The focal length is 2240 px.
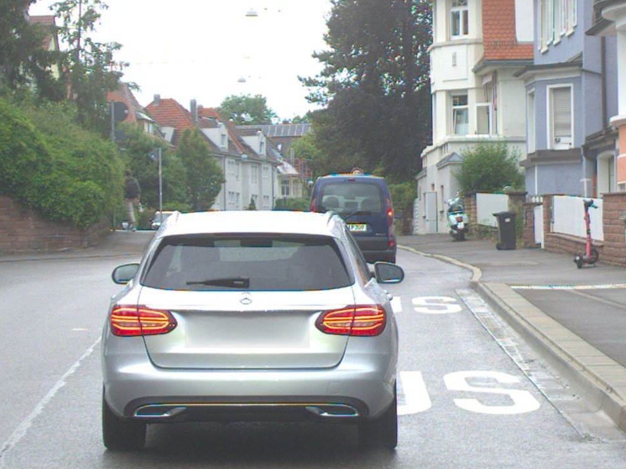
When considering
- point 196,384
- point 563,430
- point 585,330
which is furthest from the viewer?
point 585,330

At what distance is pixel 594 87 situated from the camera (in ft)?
190

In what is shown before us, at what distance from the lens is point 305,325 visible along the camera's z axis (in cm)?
1237

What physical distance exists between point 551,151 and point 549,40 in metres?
12.7

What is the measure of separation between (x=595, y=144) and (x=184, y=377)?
46333 millimetres

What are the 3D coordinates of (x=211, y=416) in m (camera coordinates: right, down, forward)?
(-0.55, 0.99, 12.33)

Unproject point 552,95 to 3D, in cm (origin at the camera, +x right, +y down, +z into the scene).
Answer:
(644, -373, 6033)

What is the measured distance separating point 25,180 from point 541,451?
41237 millimetres

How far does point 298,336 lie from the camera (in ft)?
40.4

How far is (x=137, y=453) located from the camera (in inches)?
494

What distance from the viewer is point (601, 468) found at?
12.8 meters

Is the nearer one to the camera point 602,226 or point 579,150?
point 602,226

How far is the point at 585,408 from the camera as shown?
16438 mm

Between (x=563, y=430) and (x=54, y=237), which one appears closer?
(x=563, y=430)

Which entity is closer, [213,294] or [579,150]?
[213,294]

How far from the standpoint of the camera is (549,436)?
1442cm

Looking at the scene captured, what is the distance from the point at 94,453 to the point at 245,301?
1.32m

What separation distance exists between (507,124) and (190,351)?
62.9m

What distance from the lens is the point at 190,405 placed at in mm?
12233

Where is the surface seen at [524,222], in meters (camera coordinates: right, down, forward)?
(5.06, -0.30, 53.63)

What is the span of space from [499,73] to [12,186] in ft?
81.6

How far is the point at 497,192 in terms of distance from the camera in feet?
213

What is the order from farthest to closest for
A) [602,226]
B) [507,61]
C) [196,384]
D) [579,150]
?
[507,61], [579,150], [602,226], [196,384]
